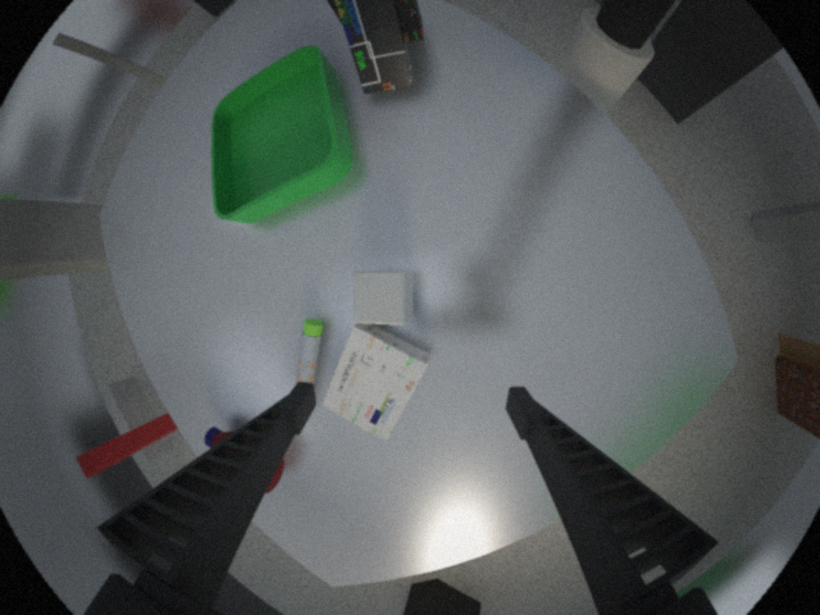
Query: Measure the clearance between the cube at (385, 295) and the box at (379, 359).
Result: 0.6 centimeters
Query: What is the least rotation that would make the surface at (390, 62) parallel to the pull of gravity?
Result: 36°
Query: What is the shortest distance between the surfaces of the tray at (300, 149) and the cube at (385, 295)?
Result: 8.7 centimeters
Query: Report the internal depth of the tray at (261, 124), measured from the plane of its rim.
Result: 3.0 centimeters
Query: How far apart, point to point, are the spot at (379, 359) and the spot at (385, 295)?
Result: 5.2 centimeters
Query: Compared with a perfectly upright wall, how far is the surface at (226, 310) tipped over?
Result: 90°
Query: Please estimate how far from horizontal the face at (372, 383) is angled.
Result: 0°
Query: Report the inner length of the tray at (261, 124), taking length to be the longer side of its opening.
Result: 15.6 centimeters
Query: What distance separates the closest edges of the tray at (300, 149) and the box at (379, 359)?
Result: 12.5 centimeters
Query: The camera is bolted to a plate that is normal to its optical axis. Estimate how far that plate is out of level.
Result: 13°
